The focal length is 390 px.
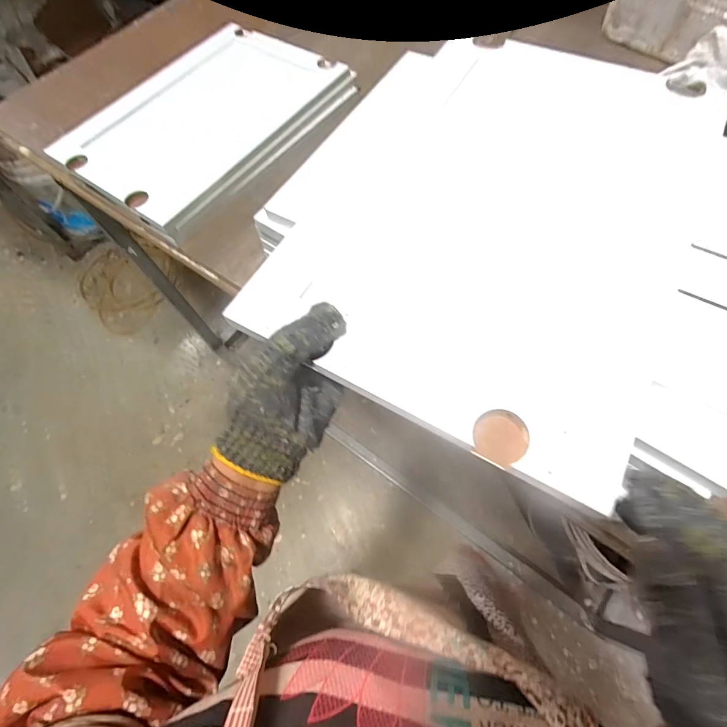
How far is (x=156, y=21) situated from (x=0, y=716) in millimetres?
1211

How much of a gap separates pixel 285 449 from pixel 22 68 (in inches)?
91.10

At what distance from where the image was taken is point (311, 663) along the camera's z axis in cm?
21.8

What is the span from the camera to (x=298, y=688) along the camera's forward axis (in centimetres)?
20.4

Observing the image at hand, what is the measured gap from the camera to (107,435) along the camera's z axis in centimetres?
135.6

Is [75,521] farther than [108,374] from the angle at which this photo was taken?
No

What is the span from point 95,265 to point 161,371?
0.60m

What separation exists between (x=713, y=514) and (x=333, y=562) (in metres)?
1.11

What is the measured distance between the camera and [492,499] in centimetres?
106.6

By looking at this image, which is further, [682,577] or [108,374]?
[108,374]

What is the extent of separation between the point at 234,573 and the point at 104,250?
75.21 inches

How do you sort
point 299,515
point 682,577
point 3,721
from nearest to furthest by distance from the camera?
point 682,577 → point 3,721 → point 299,515

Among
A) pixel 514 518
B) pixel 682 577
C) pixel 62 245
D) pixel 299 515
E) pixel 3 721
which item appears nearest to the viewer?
pixel 682 577

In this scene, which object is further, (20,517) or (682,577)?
(20,517)

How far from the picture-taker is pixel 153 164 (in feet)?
1.92

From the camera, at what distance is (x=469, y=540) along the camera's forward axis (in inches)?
44.41

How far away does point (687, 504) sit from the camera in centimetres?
20.3

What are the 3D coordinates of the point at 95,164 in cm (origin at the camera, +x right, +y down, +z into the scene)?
(-40.0, -29.7, 57.8)

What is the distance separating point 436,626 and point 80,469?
57.34 inches

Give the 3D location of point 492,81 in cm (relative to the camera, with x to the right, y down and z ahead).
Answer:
(13.3, -29.0, 39.9)

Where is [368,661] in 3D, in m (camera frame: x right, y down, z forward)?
(0.003, 0.171, 0.222)

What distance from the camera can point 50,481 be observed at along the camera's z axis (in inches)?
50.65

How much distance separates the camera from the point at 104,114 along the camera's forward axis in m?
0.63
